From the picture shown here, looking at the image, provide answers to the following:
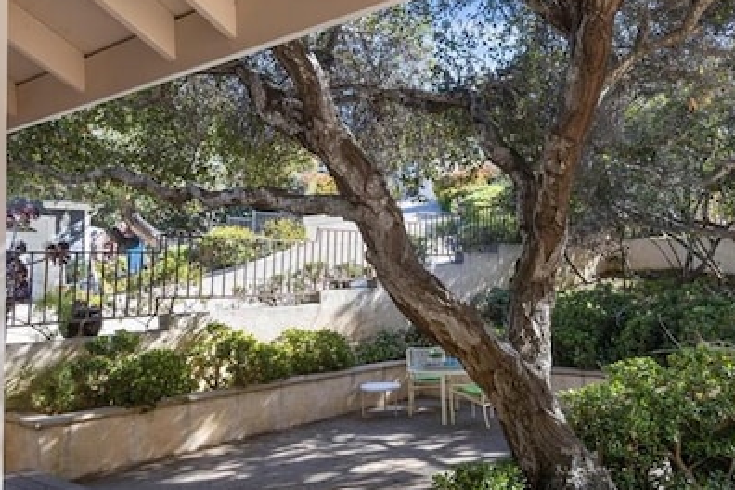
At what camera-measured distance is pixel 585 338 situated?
9194 mm

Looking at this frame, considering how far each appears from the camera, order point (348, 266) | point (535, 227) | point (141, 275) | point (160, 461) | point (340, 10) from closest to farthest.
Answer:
point (340, 10) → point (535, 227) → point (160, 461) → point (141, 275) → point (348, 266)

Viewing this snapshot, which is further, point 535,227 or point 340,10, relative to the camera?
point 535,227

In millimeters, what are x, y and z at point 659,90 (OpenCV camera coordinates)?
(3016, -1588, 7136)

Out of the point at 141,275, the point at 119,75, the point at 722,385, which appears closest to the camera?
the point at 119,75

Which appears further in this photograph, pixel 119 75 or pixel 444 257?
pixel 444 257

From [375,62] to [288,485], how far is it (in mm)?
4158

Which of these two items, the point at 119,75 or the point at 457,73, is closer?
the point at 119,75

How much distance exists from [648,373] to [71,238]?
12664 millimetres

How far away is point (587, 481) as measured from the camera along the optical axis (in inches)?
141

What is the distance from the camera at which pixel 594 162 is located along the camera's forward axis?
888 centimetres

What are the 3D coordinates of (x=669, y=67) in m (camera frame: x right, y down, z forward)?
(2.80, -1.63, 6.43)

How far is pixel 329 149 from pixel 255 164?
3.45 meters

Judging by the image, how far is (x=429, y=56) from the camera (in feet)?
24.3

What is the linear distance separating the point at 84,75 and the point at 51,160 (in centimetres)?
352

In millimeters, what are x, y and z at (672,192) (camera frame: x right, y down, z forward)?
(4218, -725, 9438)

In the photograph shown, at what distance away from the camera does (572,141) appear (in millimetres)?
4337

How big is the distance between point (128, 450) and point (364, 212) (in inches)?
149

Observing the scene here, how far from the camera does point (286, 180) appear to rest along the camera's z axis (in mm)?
9172

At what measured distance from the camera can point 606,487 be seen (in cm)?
357

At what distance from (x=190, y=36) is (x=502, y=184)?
43.0ft

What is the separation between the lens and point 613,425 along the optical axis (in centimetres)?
398

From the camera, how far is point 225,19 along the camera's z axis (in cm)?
266
